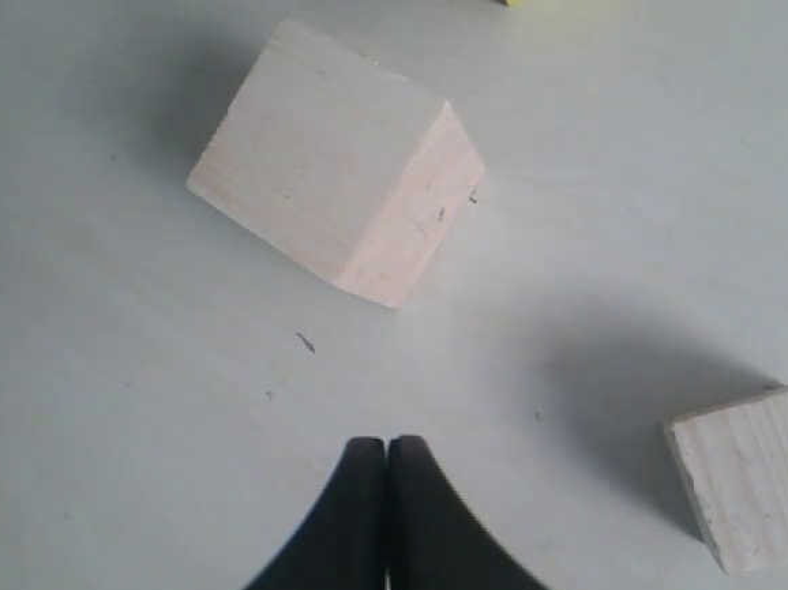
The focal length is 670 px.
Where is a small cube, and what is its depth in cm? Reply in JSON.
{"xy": [345, 164], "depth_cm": 25.0}
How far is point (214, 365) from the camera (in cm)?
35.4
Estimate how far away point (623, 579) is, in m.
0.275
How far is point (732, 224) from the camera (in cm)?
27.8
